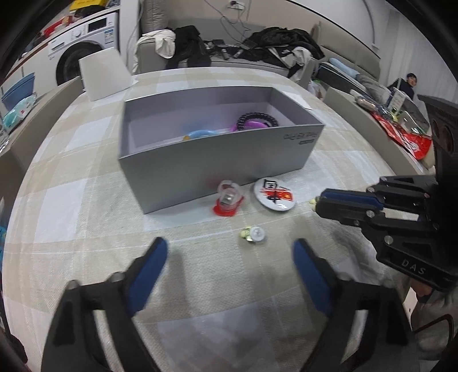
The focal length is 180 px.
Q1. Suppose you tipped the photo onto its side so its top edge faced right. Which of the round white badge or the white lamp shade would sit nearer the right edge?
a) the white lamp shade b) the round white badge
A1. a

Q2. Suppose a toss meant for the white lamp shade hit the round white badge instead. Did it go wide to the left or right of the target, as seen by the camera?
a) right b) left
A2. a

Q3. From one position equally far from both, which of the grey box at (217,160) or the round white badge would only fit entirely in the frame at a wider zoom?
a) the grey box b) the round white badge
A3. a

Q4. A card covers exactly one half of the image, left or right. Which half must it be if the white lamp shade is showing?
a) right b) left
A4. a

